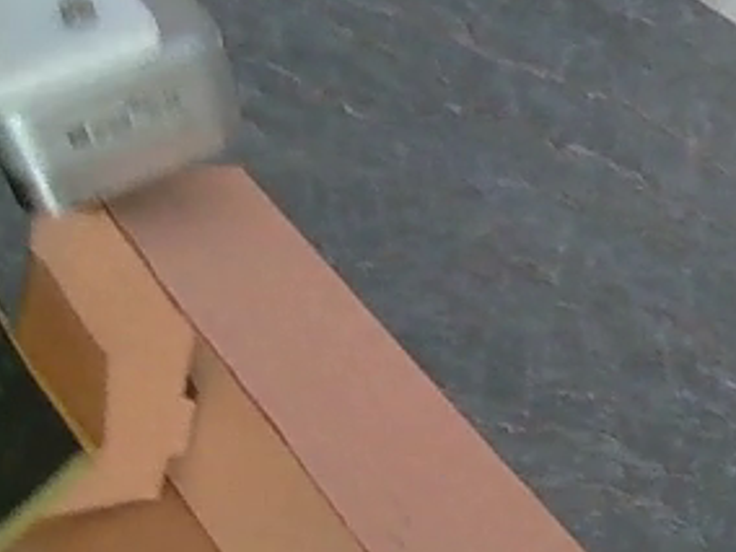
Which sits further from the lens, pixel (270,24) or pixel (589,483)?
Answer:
pixel (270,24)
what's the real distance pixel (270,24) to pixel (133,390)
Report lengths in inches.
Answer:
8.2 inches
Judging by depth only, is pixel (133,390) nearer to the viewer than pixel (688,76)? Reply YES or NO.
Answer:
YES
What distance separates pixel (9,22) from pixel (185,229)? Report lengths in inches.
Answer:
1.9 inches
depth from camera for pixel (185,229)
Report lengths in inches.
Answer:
8.0 inches
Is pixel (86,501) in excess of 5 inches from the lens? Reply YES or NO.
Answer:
YES
